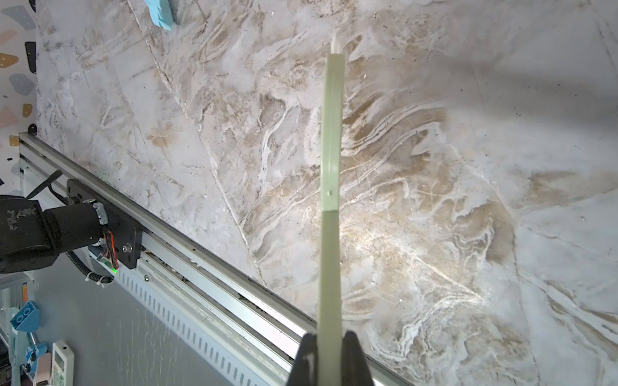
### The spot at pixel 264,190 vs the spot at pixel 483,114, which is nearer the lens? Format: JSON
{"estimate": "spot at pixel 483,114"}

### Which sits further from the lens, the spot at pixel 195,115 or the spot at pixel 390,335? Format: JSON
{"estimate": "spot at pixel 195,115"}

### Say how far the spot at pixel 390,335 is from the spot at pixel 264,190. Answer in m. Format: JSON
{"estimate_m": 0.181}

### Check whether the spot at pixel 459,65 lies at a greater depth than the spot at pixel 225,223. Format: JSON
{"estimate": false}

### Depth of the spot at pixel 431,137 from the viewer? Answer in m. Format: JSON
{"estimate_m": 0.226}

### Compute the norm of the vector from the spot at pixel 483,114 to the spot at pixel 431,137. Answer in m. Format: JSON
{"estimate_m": 0.039}

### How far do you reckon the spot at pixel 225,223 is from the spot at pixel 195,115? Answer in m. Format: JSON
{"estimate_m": 0.127}

